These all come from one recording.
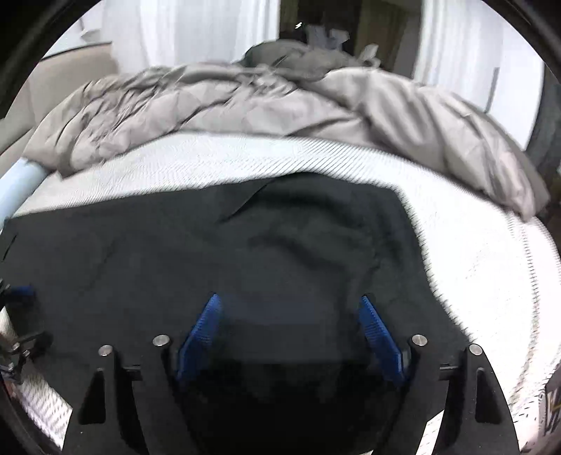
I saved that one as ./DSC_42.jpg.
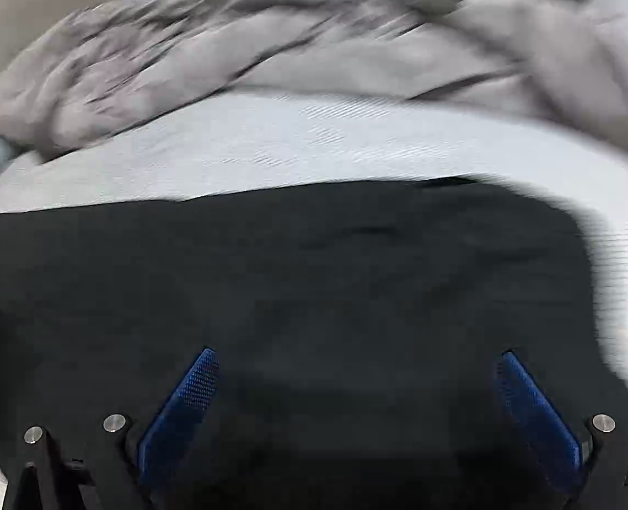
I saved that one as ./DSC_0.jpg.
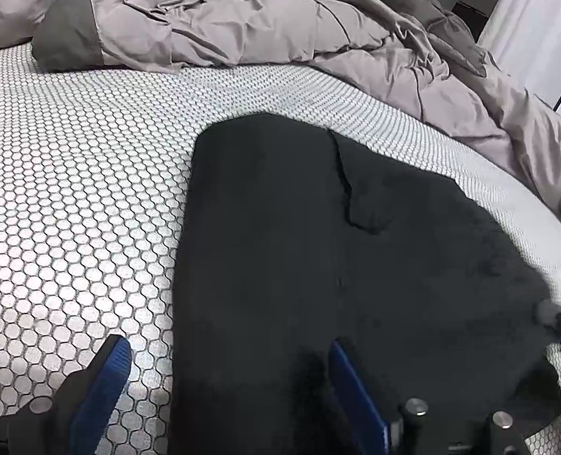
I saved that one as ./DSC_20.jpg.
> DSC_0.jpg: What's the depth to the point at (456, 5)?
18.0 in
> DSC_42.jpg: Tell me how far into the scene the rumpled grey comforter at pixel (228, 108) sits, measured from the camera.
21.1 in
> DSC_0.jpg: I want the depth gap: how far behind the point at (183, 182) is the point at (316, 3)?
4.6 in
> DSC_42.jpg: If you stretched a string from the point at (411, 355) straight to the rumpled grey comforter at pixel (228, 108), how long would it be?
26.6 in
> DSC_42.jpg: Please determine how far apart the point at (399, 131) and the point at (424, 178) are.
5.7 in
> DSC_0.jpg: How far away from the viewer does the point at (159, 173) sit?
18.1 in
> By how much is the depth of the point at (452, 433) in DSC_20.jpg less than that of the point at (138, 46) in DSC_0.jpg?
22.1 in
